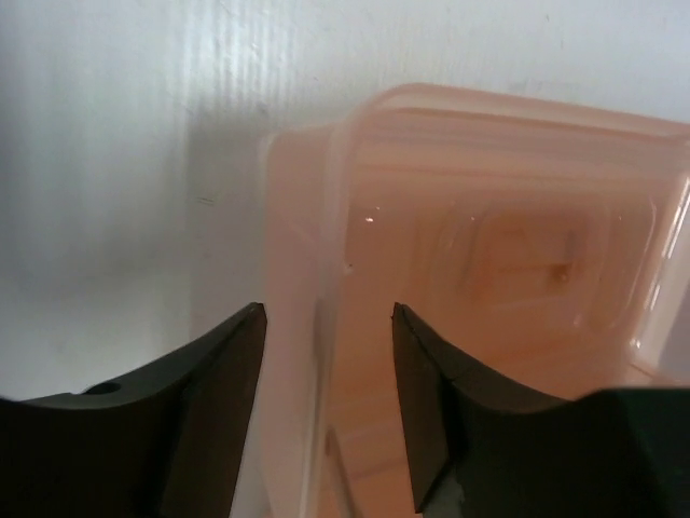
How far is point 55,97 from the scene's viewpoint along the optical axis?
0.154 m

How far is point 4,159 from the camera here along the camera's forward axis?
0.502ft

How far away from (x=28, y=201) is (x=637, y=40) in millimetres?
369

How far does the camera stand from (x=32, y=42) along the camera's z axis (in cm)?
14.6

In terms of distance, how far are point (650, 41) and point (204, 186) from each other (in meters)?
0.320

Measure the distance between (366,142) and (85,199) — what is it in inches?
5.07

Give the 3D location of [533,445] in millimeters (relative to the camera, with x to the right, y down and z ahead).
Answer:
(20, 19, 45)

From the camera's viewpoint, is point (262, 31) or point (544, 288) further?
point (544, 288)

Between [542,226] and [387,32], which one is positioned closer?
[387,32]

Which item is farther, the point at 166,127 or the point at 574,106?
the point at 574,106

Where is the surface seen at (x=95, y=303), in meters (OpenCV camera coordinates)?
(-0.109, 0.017, 0.183)

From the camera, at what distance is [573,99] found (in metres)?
0.276

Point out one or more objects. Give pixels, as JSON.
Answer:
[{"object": "box wall", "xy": [323, 216]}]

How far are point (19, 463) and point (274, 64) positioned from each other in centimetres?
17.9

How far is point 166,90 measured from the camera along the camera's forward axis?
0.169 meters

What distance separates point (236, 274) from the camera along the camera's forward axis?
0.208 meters

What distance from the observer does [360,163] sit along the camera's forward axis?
21.5 centimetres

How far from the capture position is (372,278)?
241 millimetres
